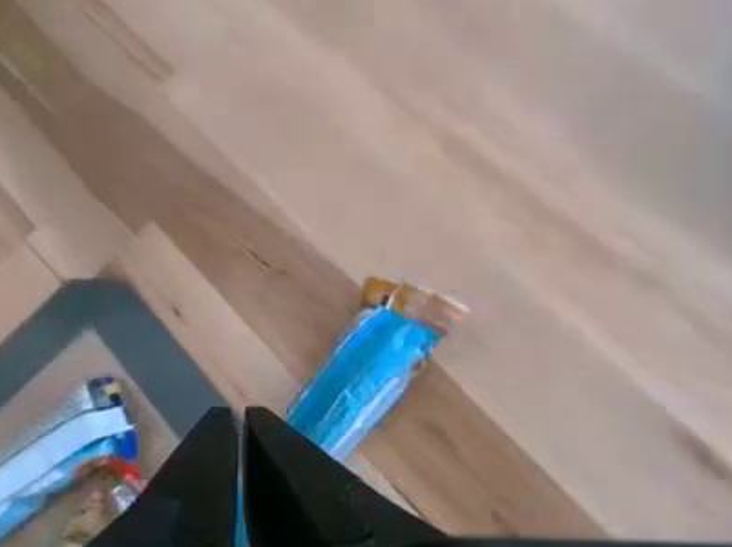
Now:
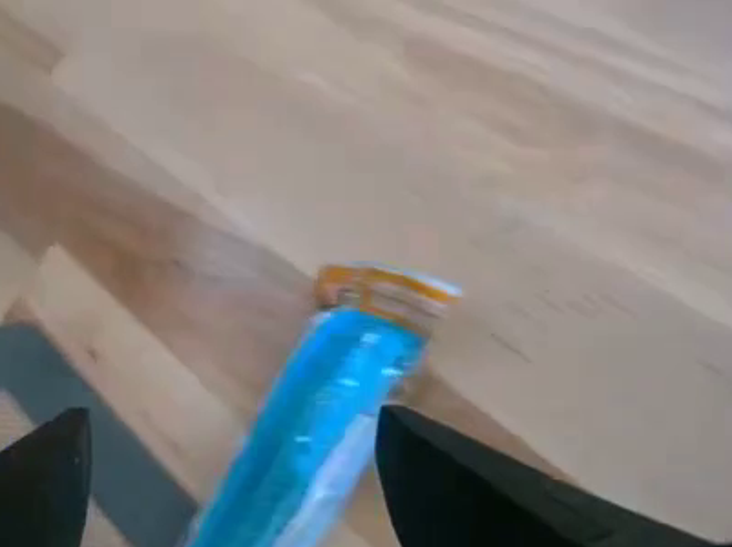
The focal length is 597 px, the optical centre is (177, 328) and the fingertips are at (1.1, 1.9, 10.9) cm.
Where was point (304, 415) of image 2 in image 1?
[355, 376]
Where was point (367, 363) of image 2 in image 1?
[402, 346]
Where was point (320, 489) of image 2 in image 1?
[359, 422]
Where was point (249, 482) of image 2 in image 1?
[313, 414]
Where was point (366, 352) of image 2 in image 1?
[402, 339]
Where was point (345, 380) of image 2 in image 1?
[386, 355]
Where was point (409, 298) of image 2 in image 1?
[434, 308]
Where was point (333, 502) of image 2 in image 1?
[363, 431]
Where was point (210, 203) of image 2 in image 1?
[286, 215]
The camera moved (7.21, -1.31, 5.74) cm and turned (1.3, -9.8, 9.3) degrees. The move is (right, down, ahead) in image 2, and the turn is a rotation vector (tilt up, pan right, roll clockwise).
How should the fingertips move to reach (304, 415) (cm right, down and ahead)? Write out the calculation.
In image 1: (355, 376)
Lens distortion: small
Corrected for the turn = (355, 376) rotated by (-1.3, 9.8, -9.3) degrees = (481, 353)
Shift in x = 481 - 304 = 177 px
Pixels from centre = 481 - 177 = 304 px
Depth = (focal length × move right - pixels from centre × move ahead) / shift = (597 × 7.21 - 304 × 5.74) / 177 = (4304.37 - 1744.96) / 177 = 2559.41 / 177 = 14.5 cm
Right of the camera = (x - centre x) × depth / focal length = (304 - 177) × 14.5 / 597 = 3.1 cm
Down from the camera = (y - centre y) × depth / focal length = (415 - 328) × 14.5 / 597 = 2.1 cm
From the fingertips = (right, down, depth) - fingertips = (3.1, 2.1, 14.5) - (1.1, 1.9, 10.9) = (2.0, 0.2, 3.6) cm
Would closing now pinch that exact spot? no
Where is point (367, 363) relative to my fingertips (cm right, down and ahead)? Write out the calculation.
In image 1: (402, 346)
Lens distortion: small
Corrected for the turn = (402, 346) rotated by (-1.3, 9.8, -9.3) degrees = (529, 313)
Shift in x = 529 - 367 = 162 px
Pixels from centre = 529 - 177 = 352 px
Depth = (focal length × move right - pixels from centre × move ahead) / shift = (597 × 7.21 - 352 × 5.74) / 162 = (4304.37 - 2020.48) / 162 = 2283.89 / 162 = 14.1 cm
Right of the camera = (x - centre x) × depth / focal length = (367 - 177) × 14.1 / 597 = 4.5 cm
Down from the camera = (y - centre y) × depth / focal length = (363 - 328) × 14.1 / 597 = 0.8 cm
From the fingertips = (right, down, depth) - fingertips = (4.5, 0.8, 14.1) - (1.1, 1.9, 10.9) = (3.4, -1.1, 3.2) cm
Would closing now pinch that exact spot? no
